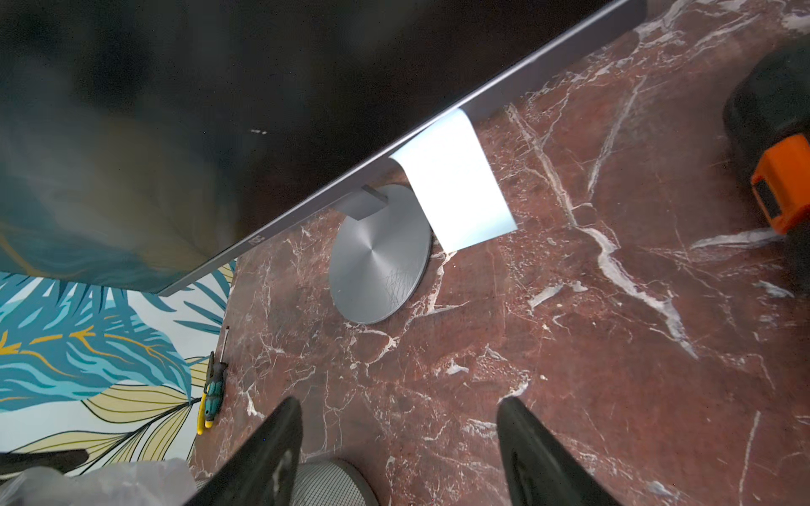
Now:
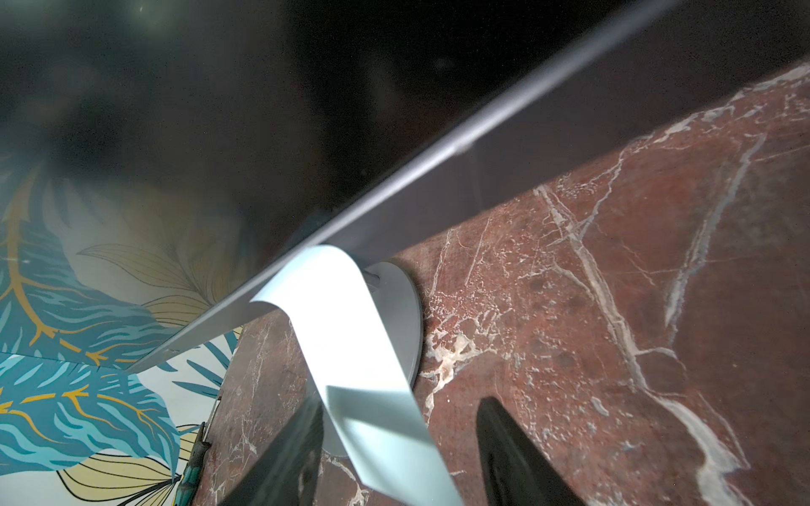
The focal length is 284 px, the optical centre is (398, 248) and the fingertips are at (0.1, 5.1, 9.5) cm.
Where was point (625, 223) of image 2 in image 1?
[569, 135]
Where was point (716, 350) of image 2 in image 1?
[611, 198]
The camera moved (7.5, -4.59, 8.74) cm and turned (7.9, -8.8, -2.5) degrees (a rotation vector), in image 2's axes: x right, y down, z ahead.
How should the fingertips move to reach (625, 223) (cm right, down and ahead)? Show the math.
Same point in image 1: (569, 135)
Lens distortion: small, but non-square pixels can throw off triangulation
Depth by eye ~ 18.8 cm
Right of the camera = (x - centre x) * depth / focal length = (625 - 398) * 18.8 / 284 = 15.0 cm
Down from the camera = (y - centre y) * depth / focal length = (223 - 248) * 18.8 / 284 = -1.7 cm
Offset = (right, down, depth) - fingertips = (15.0, -1.7, 18.8) - (0.1, 5.1, 9.5) = (14.9, -6.8, 9.3) cm
Between the fingers? no
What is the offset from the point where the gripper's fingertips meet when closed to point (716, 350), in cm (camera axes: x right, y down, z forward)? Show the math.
Same point in image 1: (611, 198)
Lens distortion: small, but non-square pixels can throw off triangulation
Depth by eye ~ 13.7 cm
Right of the camera ~ 15.4 cm
Down from the camera ~ 4.6 cm
Offset = (right, down, depth) - fingertips = (15.4, 4.6, 13.7) - (0.1, 5.1, 9.5) = (15.3, -0.5, 4.2) cm
Between the fingers? no
